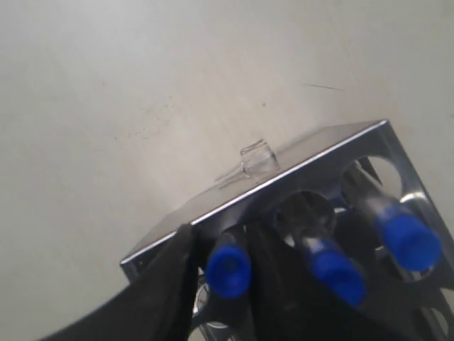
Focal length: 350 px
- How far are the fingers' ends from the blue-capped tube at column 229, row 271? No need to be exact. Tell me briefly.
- The distance separating the blue-capped tube at column 229, row 271 from the fingertips is 2 centimetres.
